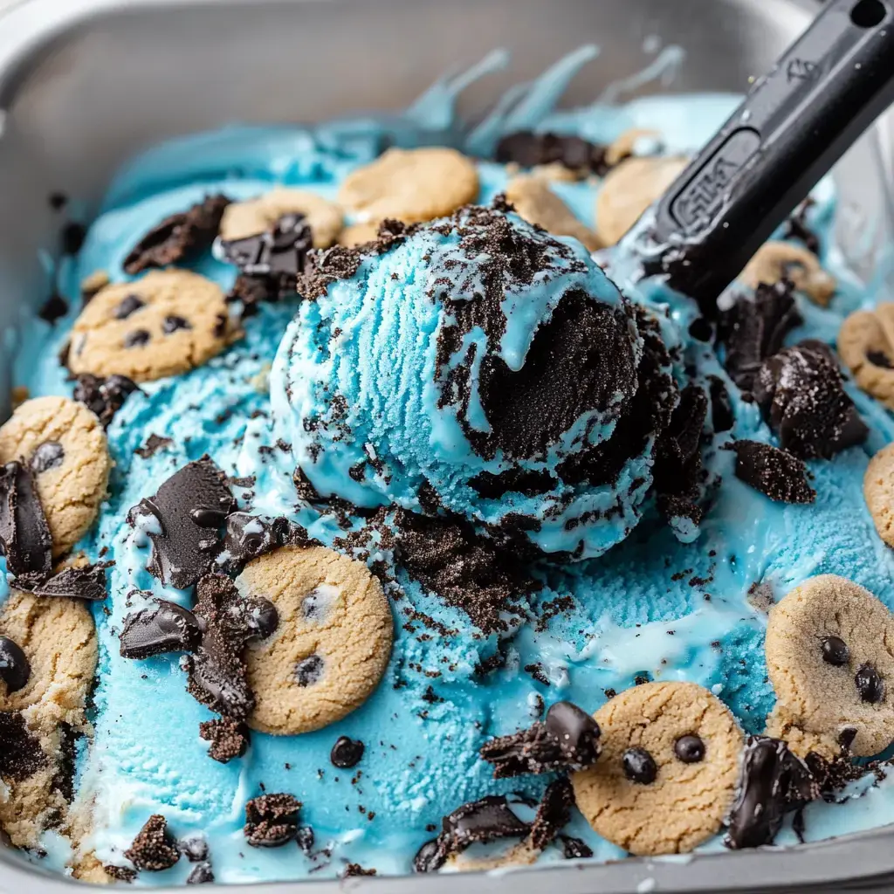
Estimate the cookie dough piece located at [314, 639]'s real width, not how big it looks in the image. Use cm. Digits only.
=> 3.3
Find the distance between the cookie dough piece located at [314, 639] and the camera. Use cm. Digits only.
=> 26.5
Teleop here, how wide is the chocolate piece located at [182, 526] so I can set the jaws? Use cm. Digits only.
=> 1.7
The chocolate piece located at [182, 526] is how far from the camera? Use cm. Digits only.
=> 27.8
